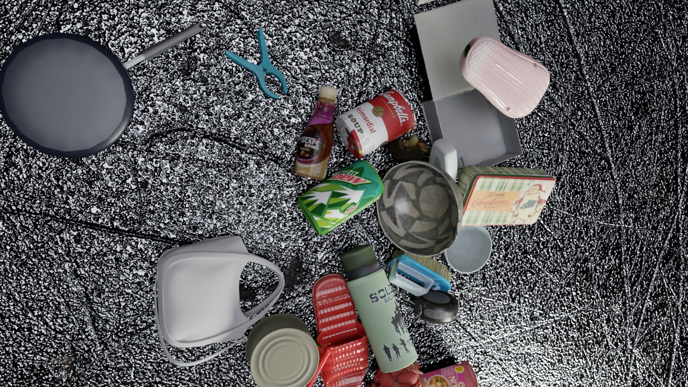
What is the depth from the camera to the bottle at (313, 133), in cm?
88.8
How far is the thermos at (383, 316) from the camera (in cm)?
92.7
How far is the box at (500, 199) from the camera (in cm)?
97.6
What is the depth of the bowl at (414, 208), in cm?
92.4
